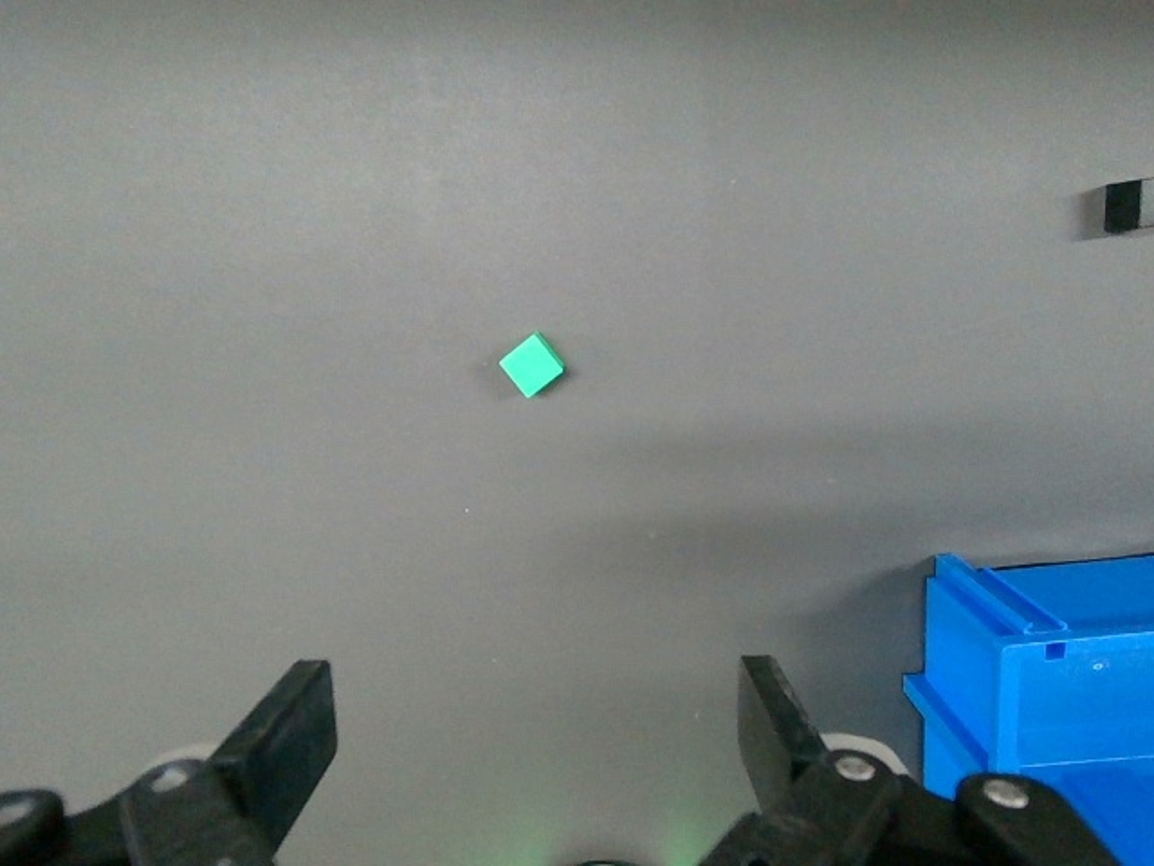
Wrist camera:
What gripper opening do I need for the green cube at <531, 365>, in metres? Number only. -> 0.039
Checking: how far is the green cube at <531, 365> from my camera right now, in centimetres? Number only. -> 53.4
